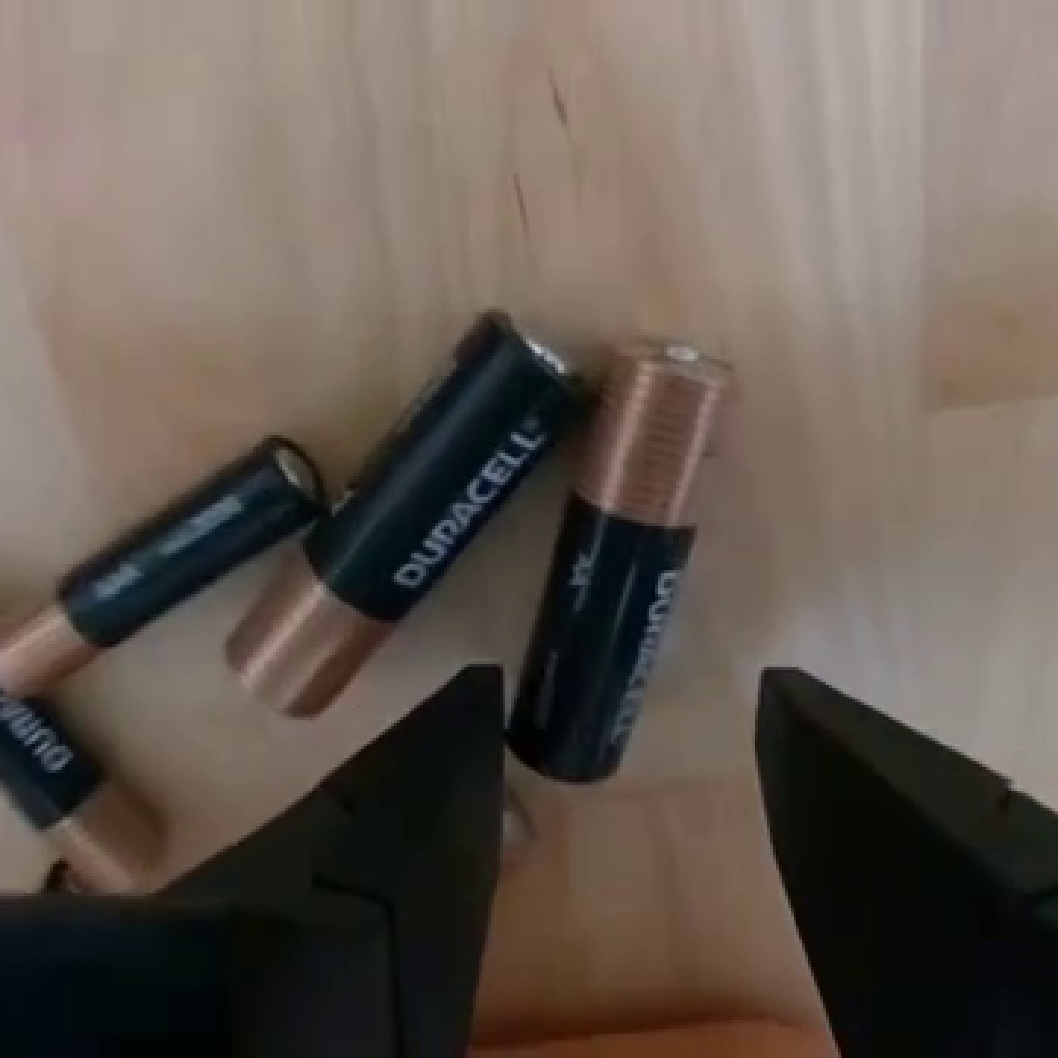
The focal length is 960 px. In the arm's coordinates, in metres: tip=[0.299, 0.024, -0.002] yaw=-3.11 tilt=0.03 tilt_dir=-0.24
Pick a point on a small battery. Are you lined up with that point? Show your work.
Small battery: at (624, 539)
Where the gripper would land: (642, 697)
Offset right in the picture ≈ -0.003 m
Offset up in the picture ≈ 0.022 m
Picture right, in the arm's axes = (cos(yaw), sin(yaw)) = (cos(-3.11), sin(-3.11)) = (-1.000, -0.032)
Picture up, in the arm's axes = (-sin(yaw), cos(yaw)) = (0.032, -1.000)
Move = offset right · picture right + offset up · picture up = -0.003 · (-1.000, -0.032) + 0.022 · (0.032, -1.000) = (0.004, -0.022) m
Target = tip + move = (0.299, 0.024) + (0.004, -0.022) = (0.303, 0.002) m
Distance to move = √(0.004² + (-0.022)²) = 0.022 m
Lined up (within 0.02 m)? 0.022 ≥ 0.02, so no
